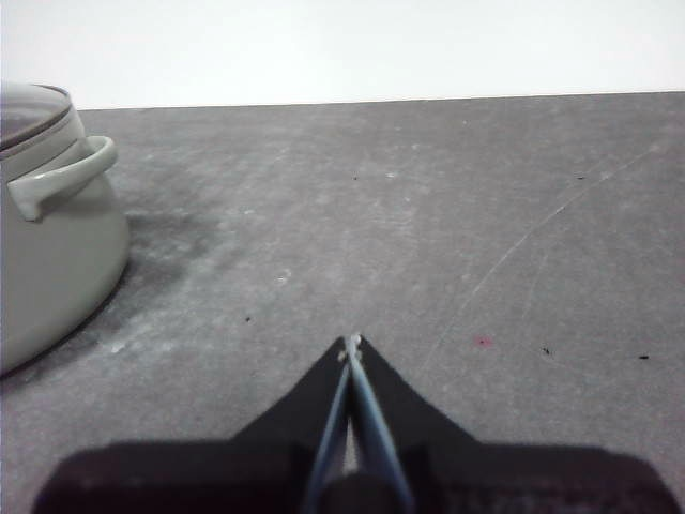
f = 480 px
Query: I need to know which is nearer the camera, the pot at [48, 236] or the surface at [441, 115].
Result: the pot at [48, 236]
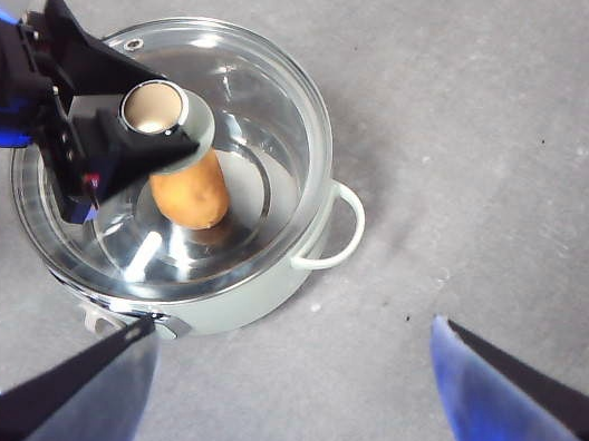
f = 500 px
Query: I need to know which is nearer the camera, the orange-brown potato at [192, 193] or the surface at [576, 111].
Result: the orange-brown potato at [192, 193]
